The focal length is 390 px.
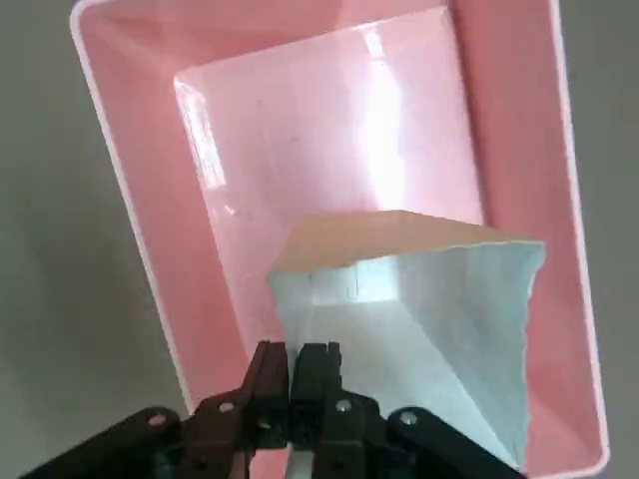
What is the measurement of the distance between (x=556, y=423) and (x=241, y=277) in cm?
25.4

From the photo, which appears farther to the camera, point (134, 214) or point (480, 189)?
point (480, 189)

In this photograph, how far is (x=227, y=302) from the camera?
31.2cm

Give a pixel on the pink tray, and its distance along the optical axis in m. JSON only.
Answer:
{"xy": [130, 199], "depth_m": 0.209}

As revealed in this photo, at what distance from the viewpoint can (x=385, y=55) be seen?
0.943ft

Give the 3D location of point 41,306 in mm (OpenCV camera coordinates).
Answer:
(-242, 54, 329)

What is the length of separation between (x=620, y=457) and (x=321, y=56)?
0.426 metres

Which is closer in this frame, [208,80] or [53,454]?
[208,80]

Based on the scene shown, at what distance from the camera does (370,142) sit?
0.298 meters

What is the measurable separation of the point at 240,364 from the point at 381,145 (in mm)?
208

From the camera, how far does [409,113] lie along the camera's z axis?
29.4 centimetres

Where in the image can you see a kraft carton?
(418, 330)

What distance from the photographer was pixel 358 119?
0.296 m

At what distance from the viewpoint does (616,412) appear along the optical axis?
0.333 metres

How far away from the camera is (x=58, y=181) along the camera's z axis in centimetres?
31.0

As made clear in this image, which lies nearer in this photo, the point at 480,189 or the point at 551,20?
the point at 551,20

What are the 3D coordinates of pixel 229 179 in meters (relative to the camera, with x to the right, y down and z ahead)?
(-0.074, -0.051, 0.305)

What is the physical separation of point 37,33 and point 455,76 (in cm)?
31.9

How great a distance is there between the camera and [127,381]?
339mm
